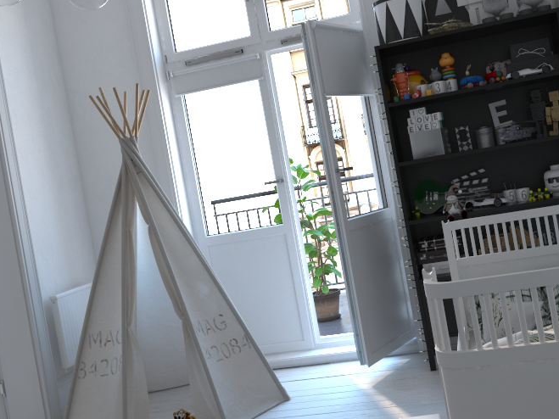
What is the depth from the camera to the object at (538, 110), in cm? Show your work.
Edge pixels: (536, 89), (540, 138)
Actual span across the view ≈ 25.0 cm
Span in pixels = √((540 − 536)² + (138 − 89)²) = 49 px
Focal length ≈ 750 px
Depth = focal length × actual span ÷ span in pixels = 750 × 25.0 ÷ 49 = 382.7 cm
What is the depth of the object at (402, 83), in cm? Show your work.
Edge pixels: (401, 63), (401, 99)
Actual span across the view ≈ 18.8 cm
Span in pixels = 99 − 63 = 36 px
Depth = focal length × actual span ÷ span in pixels = 750 × 18.8 ÷ 36 = 391.7 cm
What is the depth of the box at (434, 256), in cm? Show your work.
Edge pixels: (418, 258), (447, 255)
Actual span across the view ≈ 15.3 cm
Span in pixels = √((447 − 418)² + (258 − 255)²) = 29 px
Depth = focal length × actual span ÷ span in pixels = 750 × 15.3 ÷ 29 = 395.7 cm
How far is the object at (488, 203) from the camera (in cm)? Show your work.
Edge pixels: (464, 205), (507, 200)
Actual span across the view ≈ 22.1 cm
Span in pixels = √((507 − 464)² + (205 − 200)²) = 43 px
Depth = focal length × actual span ÷ span in pixels = 750 × 22.1 ÷ 43 = 385.5 cm
